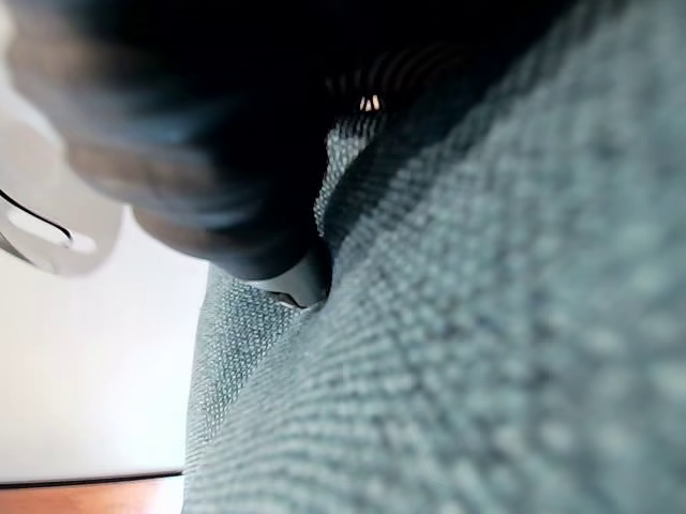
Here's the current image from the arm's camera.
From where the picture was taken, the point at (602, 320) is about 3.9 centimetres away.
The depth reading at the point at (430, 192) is 6.1 centimetres.
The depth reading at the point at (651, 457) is 3.3 centimetres.
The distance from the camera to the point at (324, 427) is 6.2 centimetres.
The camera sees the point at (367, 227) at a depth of 7.5 centimetres.
